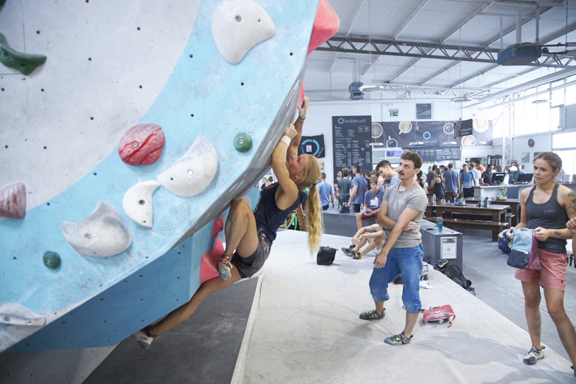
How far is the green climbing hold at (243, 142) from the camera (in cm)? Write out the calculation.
Opposite edges: (243, 132), (243, 152)
Physical span ≈ 9.3 cm
Span in pixels = 152 − 132 = 20 px
Focal length ≈ 350 px
Depth = focal length × physical span / span in pixels = 350 × 9.3 / 20 = 162.8 cm
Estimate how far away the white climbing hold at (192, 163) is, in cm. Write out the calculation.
Opposite edges: (169, 191), (215, 147)
Physical span ≈ 28.2 cm
Span in pixels = √((215 − 169)² + (191 − 147)²) = 64 px
Depth = focal length × physical span / span in pixels = 350 × 28.2 / 64 = 154.2 cm
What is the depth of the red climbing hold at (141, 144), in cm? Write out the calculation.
Opposite edges: (118, 144), (164, 144)
Physical span ≈ 20.4 cm
Span in pixels = 164 − 118 = 46 px
Depth = focal length × physical span / span in pixels = 350 × 20.4 / 46 = 155.2 cm
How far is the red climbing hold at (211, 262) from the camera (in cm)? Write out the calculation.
Opposite edges: (216, 238), (207, 280)
Physical span ≈ 27.2 cm
Span in pixels = √((216 − 207)² + (280 − 238)²) = 43 px
Depth = focal length × physical span / span in pixels = 350 × 27.2 / 43 = 221.4 cm
